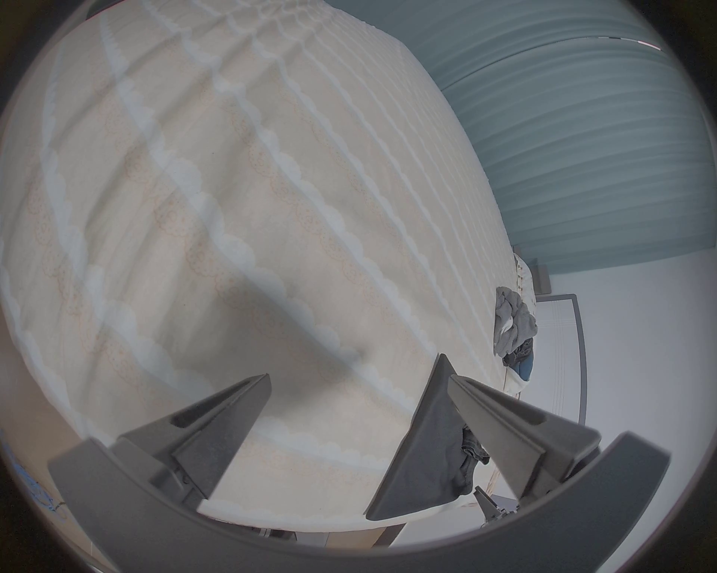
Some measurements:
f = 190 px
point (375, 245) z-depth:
187 mm
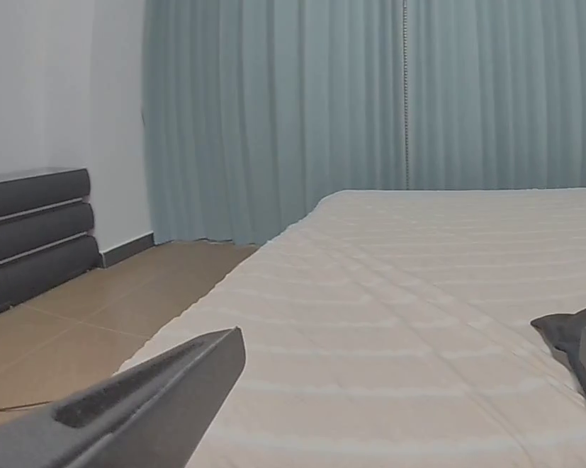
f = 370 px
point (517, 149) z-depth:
1639 mm
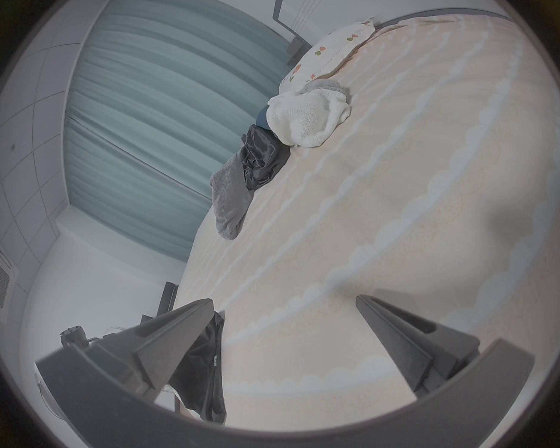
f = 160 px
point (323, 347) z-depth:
105 mm
